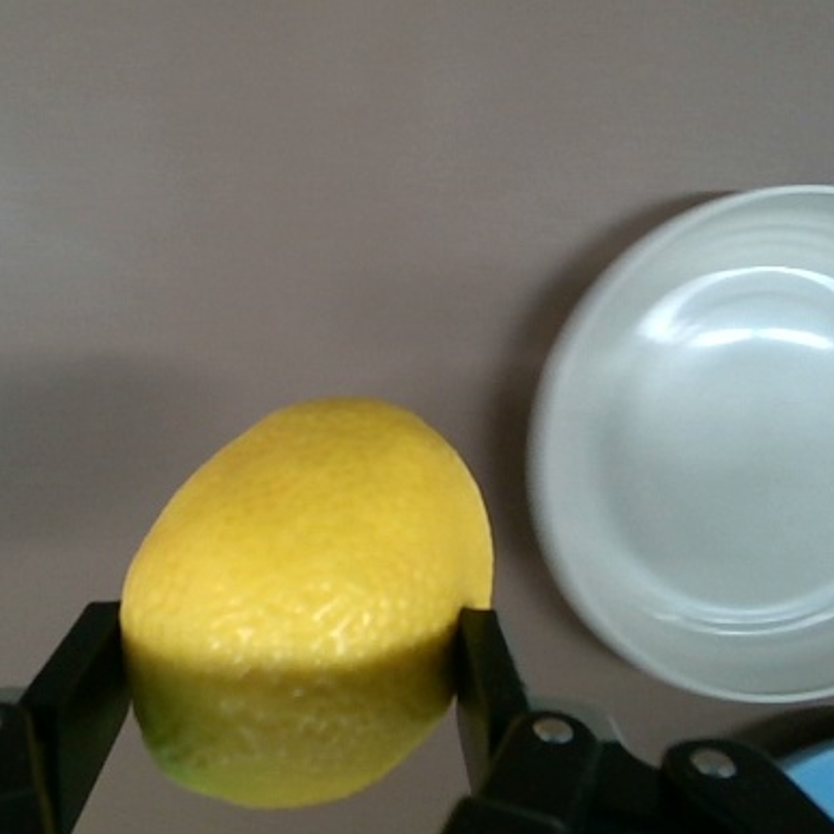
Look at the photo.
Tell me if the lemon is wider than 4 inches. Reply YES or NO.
NO
